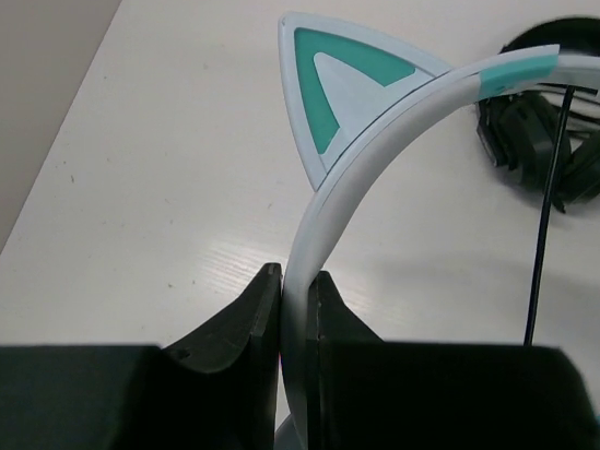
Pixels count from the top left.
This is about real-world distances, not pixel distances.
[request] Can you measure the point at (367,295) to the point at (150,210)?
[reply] About 9.8 in, straight-line.
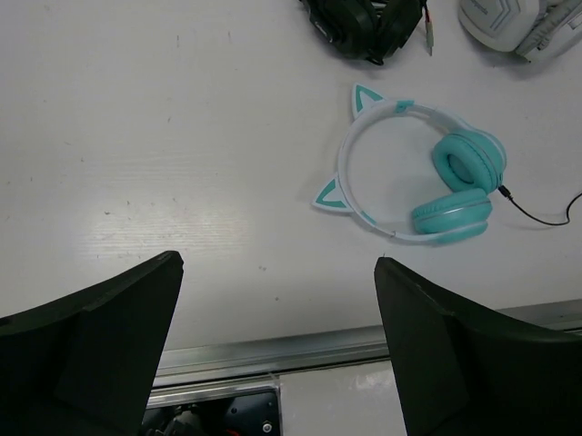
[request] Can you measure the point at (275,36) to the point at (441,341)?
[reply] About 18.3 in, straight-line.
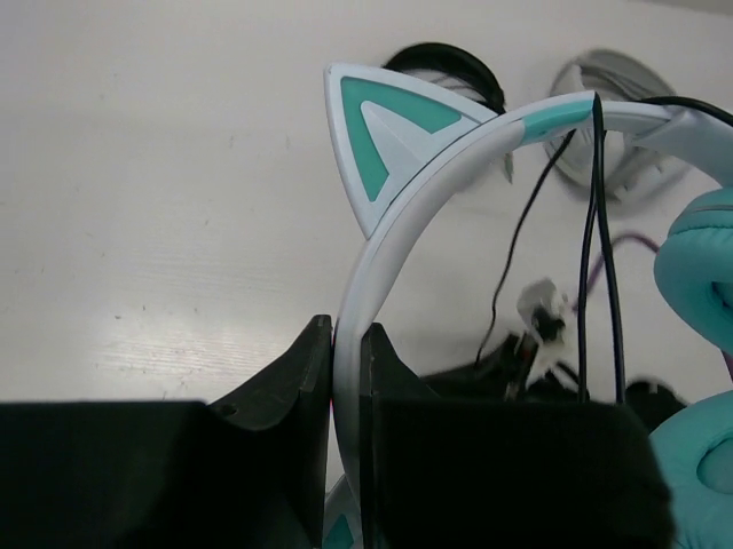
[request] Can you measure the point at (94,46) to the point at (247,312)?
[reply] About 14.5 in, straight-line.
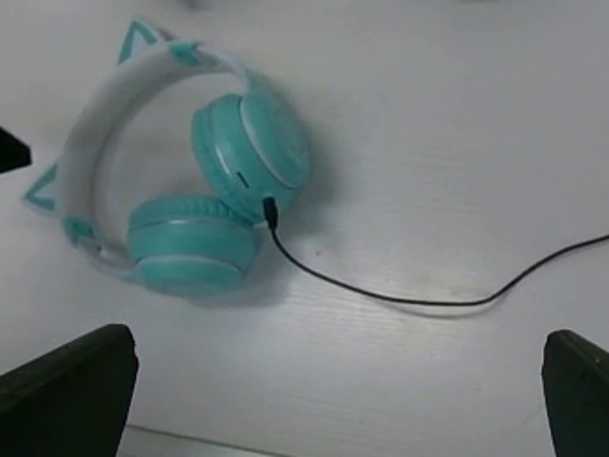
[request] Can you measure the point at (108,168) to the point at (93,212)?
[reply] About 1.4 in, straight-line.
